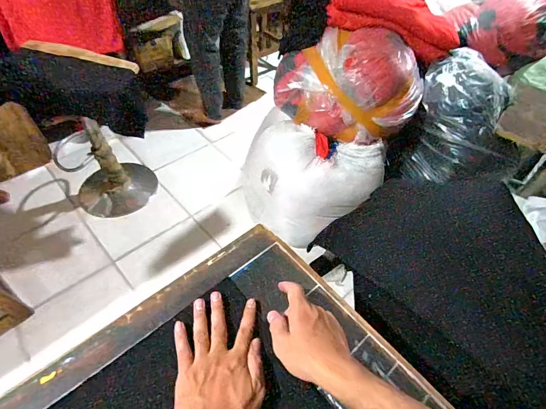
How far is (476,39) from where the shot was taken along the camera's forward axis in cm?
152.6

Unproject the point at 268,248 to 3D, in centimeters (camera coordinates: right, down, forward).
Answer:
(-0.6, 7.2, 55.4)

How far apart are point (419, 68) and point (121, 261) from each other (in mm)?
1489

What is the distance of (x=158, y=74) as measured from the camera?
2.210 metres

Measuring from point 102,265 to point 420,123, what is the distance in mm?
1487

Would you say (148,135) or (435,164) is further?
(148,135)

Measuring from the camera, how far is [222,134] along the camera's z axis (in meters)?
2.132

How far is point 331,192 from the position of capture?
1.222 metres

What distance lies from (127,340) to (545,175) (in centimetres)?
148.6

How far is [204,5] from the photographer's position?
6.340ft

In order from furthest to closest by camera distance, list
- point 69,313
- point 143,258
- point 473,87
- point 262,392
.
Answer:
point 143,258 → point 69,313 → point 473,87 → point 262,392

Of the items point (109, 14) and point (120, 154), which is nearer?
point (109, 14)

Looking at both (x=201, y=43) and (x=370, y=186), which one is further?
(x=201, y=43)

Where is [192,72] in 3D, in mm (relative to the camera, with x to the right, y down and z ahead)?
(-500, -832, 2173)

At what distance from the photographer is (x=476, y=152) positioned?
106.9cm

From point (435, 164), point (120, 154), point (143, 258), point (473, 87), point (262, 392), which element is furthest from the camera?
point (120, 154)

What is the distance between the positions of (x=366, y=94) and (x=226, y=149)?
3.622 feet

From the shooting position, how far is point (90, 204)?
1.803 m

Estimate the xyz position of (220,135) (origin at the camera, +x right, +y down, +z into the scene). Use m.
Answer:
(-0.320, -0.432, 2.131)

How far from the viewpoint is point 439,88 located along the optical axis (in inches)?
44.89

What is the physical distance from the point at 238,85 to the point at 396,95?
1.446 metres

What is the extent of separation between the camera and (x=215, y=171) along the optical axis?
188.5cm

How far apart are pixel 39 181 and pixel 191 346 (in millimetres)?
1767
